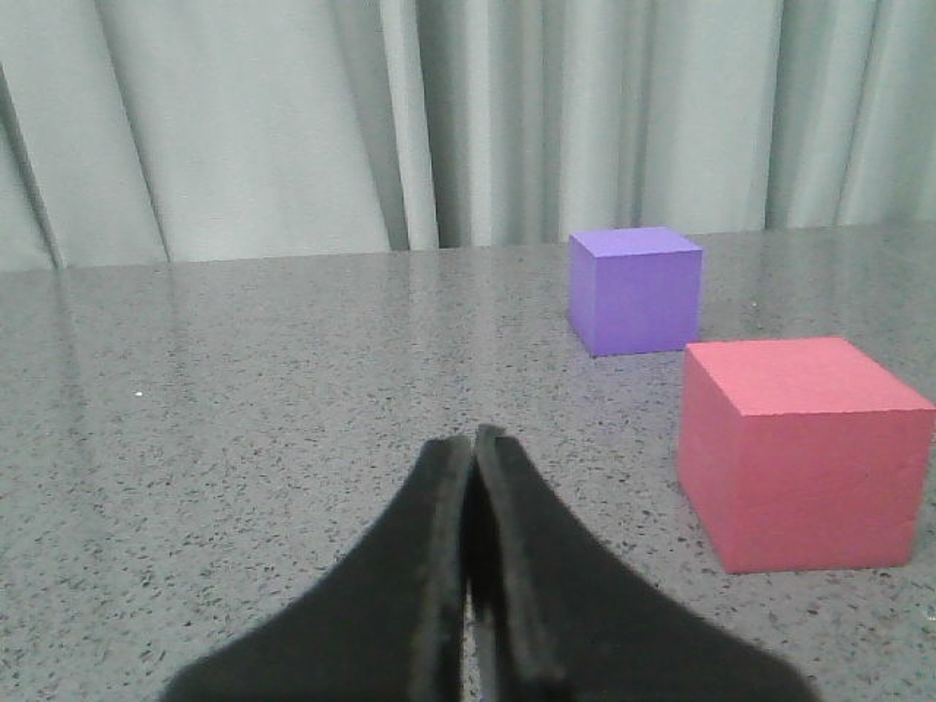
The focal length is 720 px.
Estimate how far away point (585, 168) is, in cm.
65.2
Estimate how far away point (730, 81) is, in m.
0.633
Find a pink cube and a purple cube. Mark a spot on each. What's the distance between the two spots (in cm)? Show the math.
Pink cube: at (805, 442), depth ≈ 22.2 cm
Purple cube: at (635, 278), depth ≈ 39.7 cm
Difference in the image plane ≈ 6.1 cm
Depth difference = 39.7 − 22.2 = 17.5 cm
Distance = √(difference in the image plane² + depth difference²) = √(6.1² + 17.5²) = 18.5 cm
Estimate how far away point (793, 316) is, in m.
0.461
